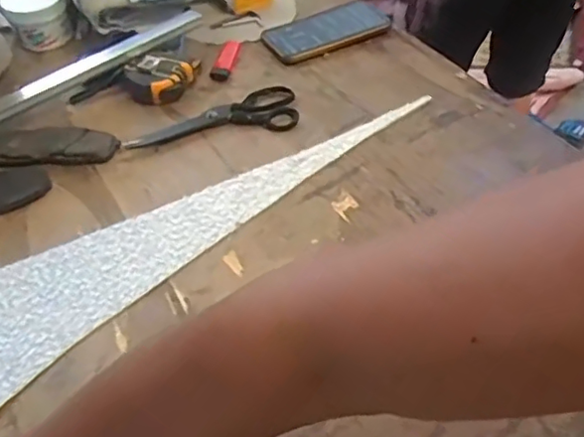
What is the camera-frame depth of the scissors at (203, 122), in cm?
66.7
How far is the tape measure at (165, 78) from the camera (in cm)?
70.3
